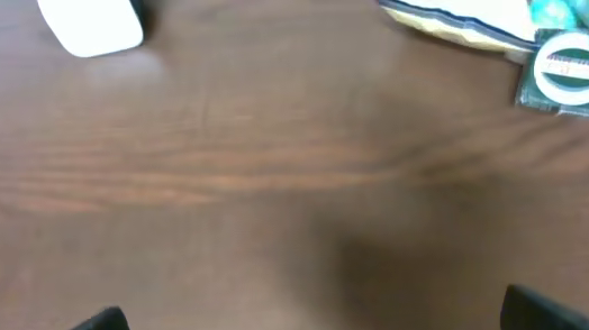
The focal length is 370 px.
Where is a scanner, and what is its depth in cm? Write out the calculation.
Pixel: (90, 23)
Endpoints: (48, 26), (143, 26)
Span in pixels = 143 − 48 = 95 px
Physical span ≈ 9.5 cm
Distance = focal length × physical span ÷ span in pixels = 370 × 9.5 ÷ 95 = 37.0 cm
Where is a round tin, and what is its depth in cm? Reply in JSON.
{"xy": [574, 72], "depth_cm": 27.3}
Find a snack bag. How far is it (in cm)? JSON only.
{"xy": [454, 18], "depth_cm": 28.9}
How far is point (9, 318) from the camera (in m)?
0.27
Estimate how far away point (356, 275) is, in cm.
25.2
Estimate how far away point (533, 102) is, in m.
0.28
